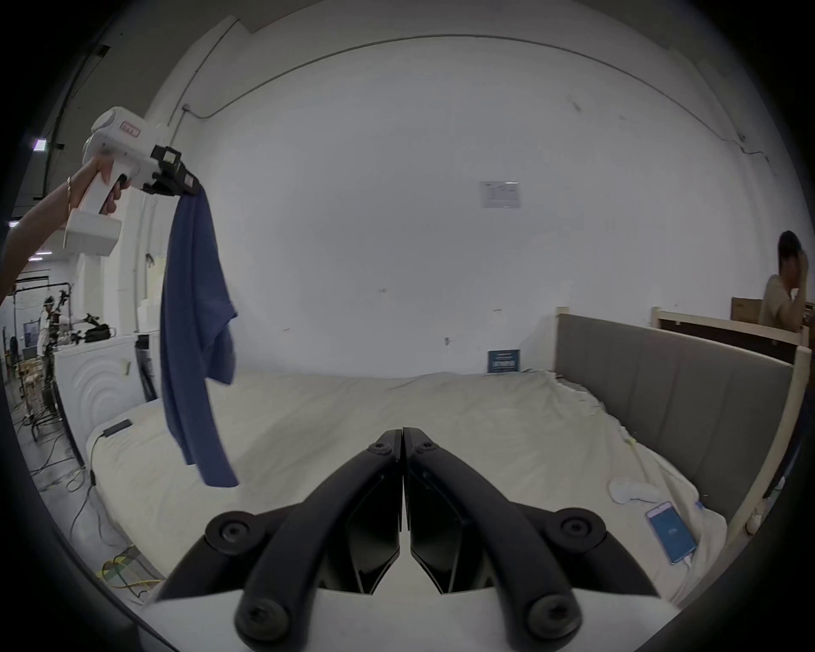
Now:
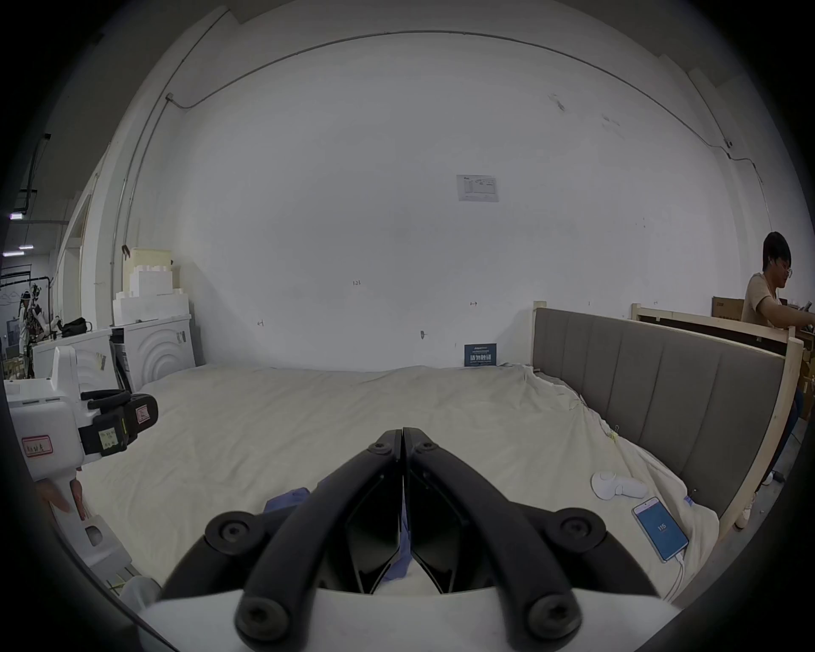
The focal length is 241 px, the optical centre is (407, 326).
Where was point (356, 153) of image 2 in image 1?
[377, 162]
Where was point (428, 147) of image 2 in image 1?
[448, 155]
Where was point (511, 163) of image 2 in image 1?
[530, 168]
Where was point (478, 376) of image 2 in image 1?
[502, 382]
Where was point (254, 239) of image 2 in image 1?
[278, 248]
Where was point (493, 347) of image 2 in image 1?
[516, 353]
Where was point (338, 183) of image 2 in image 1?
[361, 192]
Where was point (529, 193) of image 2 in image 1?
[549, 198]
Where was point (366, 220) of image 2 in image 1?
[390, 229]
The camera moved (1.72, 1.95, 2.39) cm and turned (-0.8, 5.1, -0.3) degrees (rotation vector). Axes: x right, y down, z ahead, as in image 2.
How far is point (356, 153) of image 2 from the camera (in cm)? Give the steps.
In image 1: (377, 162)
Lens distortion: too large to triangulate
Depth ≈ 113.7 cm
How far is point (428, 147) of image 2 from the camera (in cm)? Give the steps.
In image 1: (448, 155)
Lens distortion: too large to triangulate
Depth ≈ 111.4 cm
